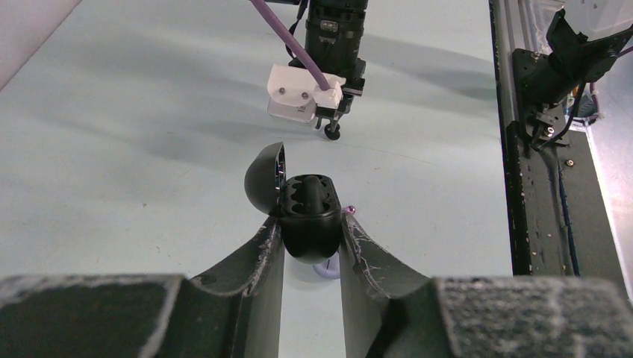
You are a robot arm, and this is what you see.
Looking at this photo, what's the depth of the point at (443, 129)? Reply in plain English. 0.484 m.
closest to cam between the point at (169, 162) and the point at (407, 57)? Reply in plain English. Closer: the point at (169, 162)
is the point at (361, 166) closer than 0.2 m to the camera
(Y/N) N
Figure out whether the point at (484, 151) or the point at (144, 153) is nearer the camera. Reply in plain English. Pretty sure it's the point at (144, 153).
